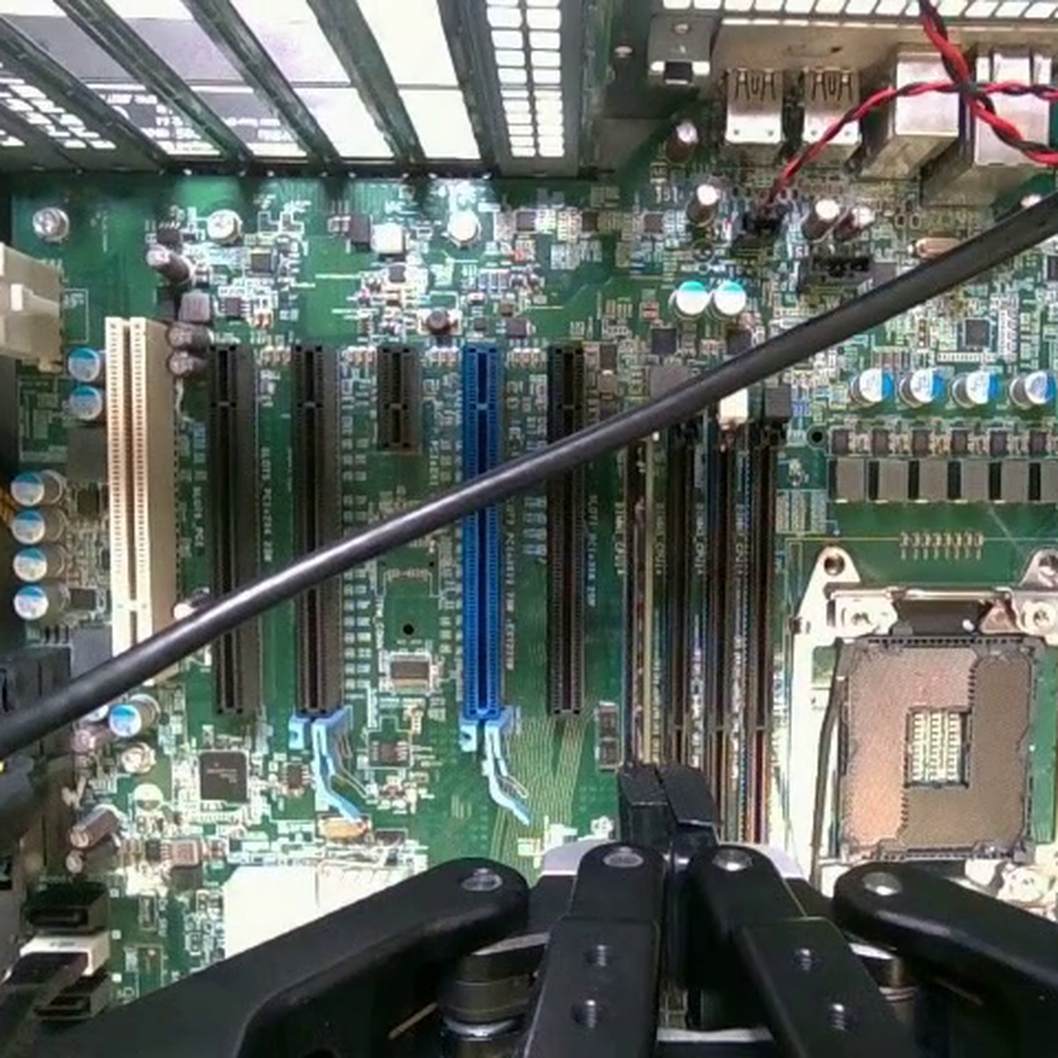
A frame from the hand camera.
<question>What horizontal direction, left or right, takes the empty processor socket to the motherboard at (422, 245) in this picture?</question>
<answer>left</answer>
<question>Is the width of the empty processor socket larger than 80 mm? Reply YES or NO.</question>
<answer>NO.</answer>
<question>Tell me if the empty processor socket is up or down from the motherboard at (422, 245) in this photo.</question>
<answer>down</answer>
